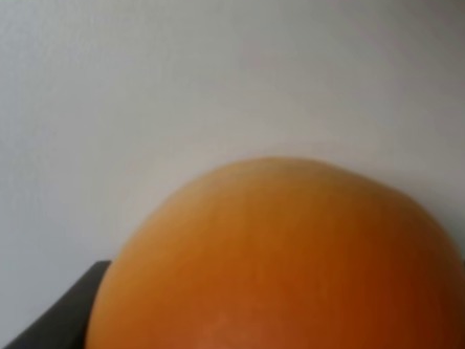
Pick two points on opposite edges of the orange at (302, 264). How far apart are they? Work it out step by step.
Actual span ≈ 5.7 cm
Endpoints: (112, 264), (463, 264)
Span in pixels = 463 − 112 = 351 px
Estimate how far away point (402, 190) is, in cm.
12.2
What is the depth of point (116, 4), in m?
0.112
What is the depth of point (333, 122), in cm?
11.9
